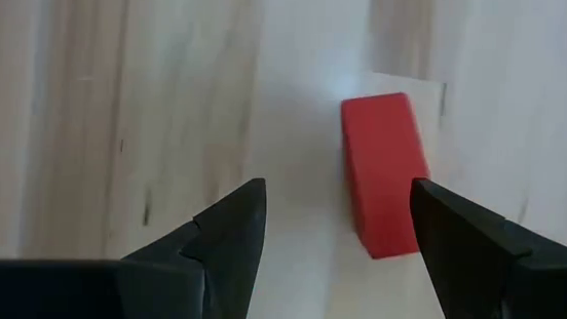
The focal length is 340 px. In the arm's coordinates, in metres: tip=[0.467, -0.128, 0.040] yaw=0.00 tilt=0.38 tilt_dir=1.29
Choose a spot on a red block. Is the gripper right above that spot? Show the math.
Red block: at (383, 174)
Spot straight below the gripper: (318, 179)
Error right in the image ≈ 0.024 m
Error up in the image ≈ 0.004 m
Image right, in the arm's axes = (cos(yaw), sin(yaw)) = (cos(0.00), sin(0.00)) = (1.000, 0.000)
Image up, in the arm's axes = (-sin(yaw), cos(yaw)) = (0.000, 1.000)
Move = error right * image right + error up * image up = 0.024 * (1.000, 0.000) + 0.004 * (0.000, 1.000) = (0.024, 0.004) m
Goal = tip + move = (0.467, -0.128) + (0.024, 0.004) = (0.491, -0.124) m
Length of the move = sqrt(0.024^2 + 0.004^2) = 0.024 m
Lined up (within 0.02 m)? 0.024 >= 0.02, so no
